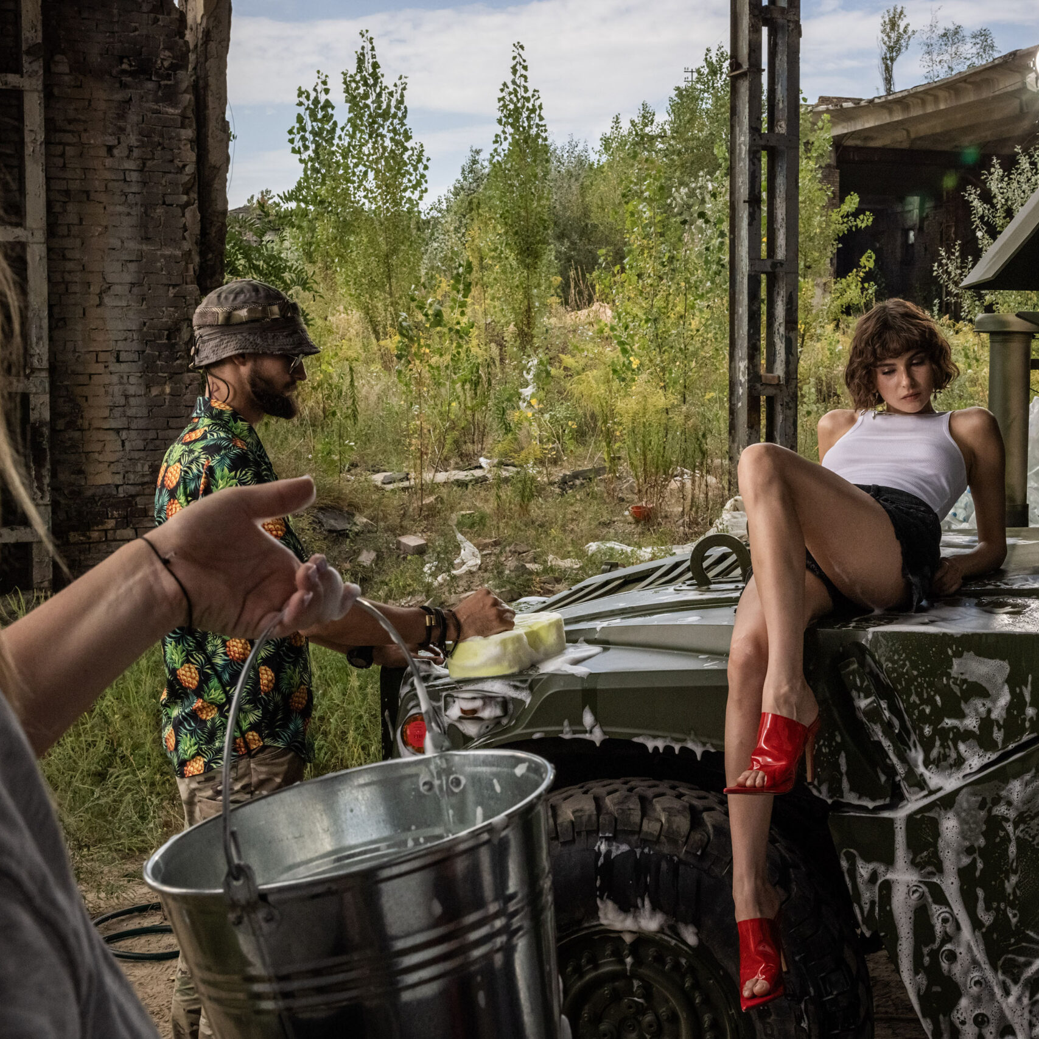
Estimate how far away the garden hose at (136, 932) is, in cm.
432.4
